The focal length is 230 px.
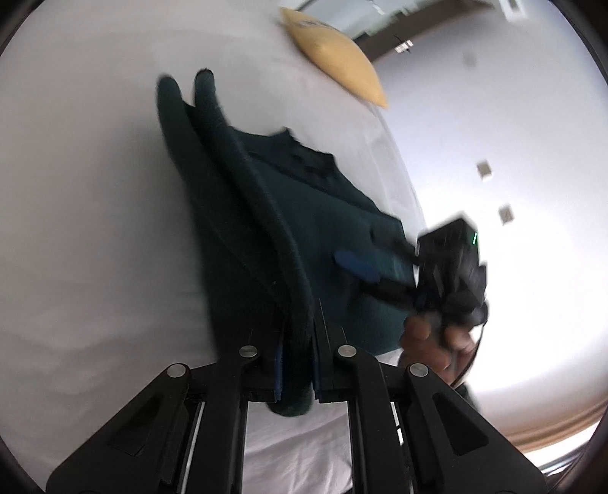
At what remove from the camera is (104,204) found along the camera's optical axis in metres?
0.144

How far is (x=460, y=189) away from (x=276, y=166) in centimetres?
174.0

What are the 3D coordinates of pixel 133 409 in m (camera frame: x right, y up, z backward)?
(-0.046, -0.045, -0.042)

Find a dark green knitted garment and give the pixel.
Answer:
[326,227]

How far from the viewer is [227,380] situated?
2.34 inches

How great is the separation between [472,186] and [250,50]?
172.8cm

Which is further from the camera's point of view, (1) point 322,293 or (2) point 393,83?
(2) point 393,83

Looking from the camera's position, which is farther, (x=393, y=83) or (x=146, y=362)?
(x=393, y=83)

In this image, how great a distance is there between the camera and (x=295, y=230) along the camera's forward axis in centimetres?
26.6

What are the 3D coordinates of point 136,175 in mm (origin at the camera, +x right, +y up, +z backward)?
(-144, 65, -170)

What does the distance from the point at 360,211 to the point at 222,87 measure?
28.6 cm

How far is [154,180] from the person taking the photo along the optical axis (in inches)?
7.15

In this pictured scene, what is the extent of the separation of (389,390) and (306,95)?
0.518 metres

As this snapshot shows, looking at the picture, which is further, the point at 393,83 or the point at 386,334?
the point at 393,83

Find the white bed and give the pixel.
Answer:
[95,189]

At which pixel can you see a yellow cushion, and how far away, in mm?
[338,64], 538 mm

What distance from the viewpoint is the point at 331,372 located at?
0.068m

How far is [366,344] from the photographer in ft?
0.952

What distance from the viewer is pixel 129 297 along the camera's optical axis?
145mm

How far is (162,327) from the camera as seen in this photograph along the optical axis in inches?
6.19
